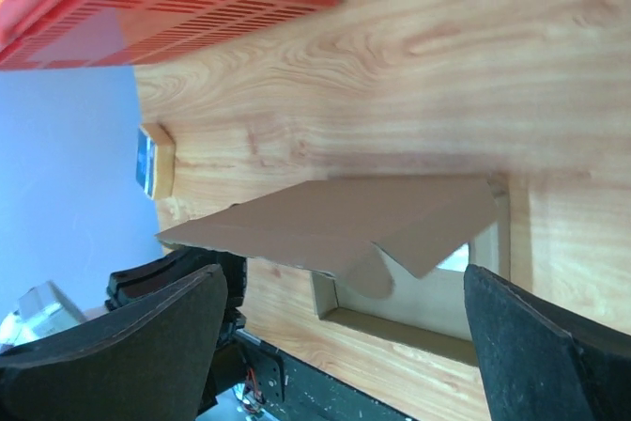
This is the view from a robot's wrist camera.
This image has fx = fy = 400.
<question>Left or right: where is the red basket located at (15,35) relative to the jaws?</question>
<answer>Left.</answer>
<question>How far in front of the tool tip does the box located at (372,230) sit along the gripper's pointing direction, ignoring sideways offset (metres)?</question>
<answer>0.049 m.</answer>
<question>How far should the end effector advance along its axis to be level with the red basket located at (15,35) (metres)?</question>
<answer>0.187 m.</answer>
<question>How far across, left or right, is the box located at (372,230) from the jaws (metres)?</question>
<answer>Right: 0.020 m.</answer>
